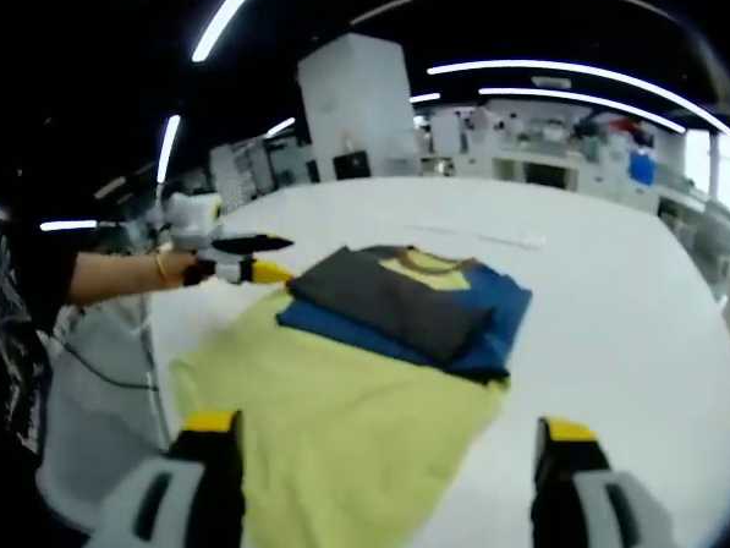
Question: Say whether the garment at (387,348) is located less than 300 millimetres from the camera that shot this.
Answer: yes

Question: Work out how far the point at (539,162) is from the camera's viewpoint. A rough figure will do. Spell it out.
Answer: one thousand eight hundred five millimetres

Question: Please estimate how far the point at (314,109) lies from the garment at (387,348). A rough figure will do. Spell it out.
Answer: three thousand four hundred nineteen millimetres

